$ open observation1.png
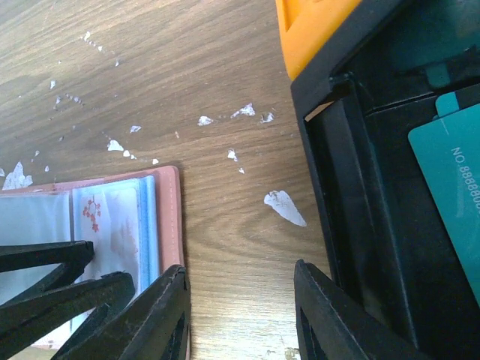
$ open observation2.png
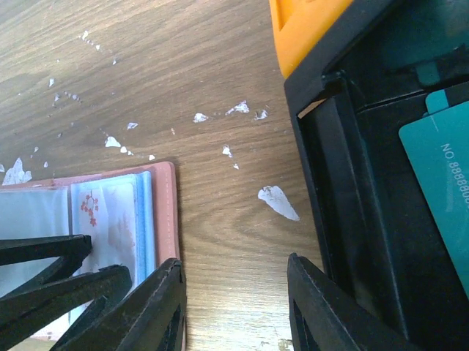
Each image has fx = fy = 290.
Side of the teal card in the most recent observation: right.
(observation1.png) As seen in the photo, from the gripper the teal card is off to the right.
